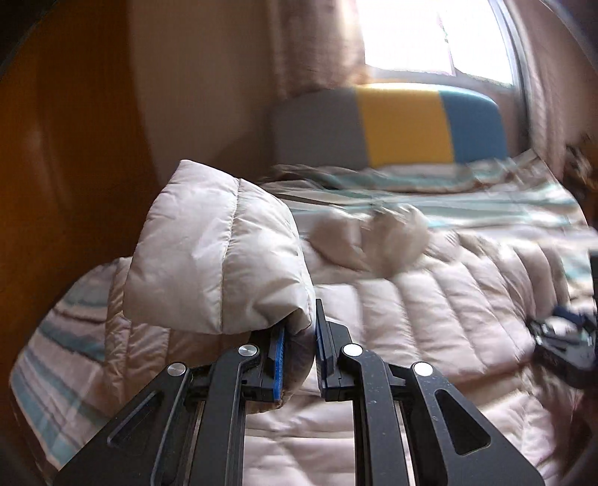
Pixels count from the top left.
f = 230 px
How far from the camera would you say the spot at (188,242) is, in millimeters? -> roughly 90 mm
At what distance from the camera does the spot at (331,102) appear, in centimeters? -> roughly 79.2 cm
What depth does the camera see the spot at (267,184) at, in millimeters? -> roughly 790 mm
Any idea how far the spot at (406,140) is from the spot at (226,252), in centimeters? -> roughly 92.7 cm
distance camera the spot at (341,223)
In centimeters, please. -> roughly 29.1 cm
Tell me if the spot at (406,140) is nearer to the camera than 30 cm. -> no
